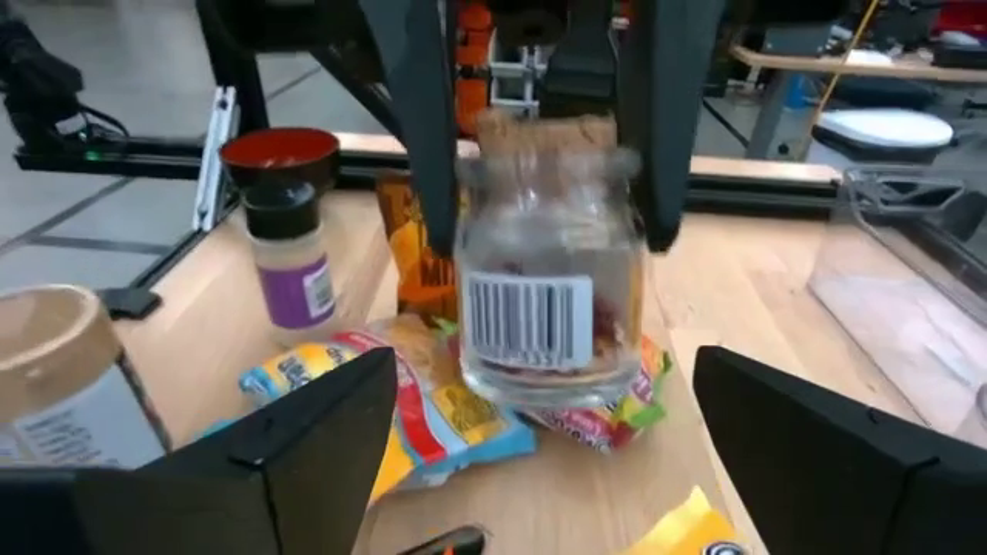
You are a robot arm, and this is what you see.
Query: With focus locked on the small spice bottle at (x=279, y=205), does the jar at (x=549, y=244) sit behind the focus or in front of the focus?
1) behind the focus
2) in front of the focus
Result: 2)
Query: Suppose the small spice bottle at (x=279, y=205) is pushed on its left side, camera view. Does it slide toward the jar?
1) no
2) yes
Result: 2)
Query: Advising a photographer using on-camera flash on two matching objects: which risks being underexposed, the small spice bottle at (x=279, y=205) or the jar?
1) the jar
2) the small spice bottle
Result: 2)
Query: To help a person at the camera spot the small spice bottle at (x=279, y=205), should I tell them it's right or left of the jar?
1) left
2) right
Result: 1)
